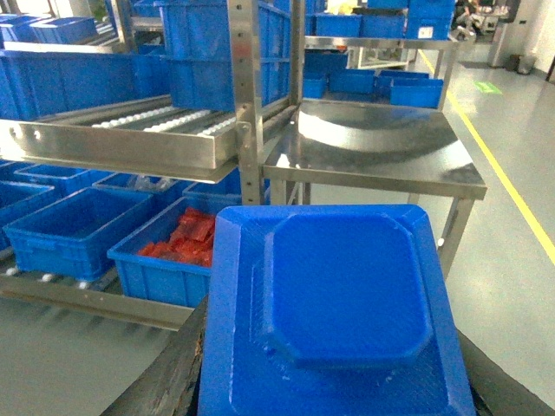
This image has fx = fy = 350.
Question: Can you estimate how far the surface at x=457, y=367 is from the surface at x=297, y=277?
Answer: roughly 0.034 metres

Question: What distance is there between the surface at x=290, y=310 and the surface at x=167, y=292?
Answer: roughly 1.082 metres

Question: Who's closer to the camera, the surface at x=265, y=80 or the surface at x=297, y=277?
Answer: the surface at x=297, y=277

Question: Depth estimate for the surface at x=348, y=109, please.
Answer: roughly 1.346 metres

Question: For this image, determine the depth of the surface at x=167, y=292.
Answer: roughly 1.059 metres

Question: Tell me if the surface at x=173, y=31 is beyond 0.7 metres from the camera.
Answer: yes

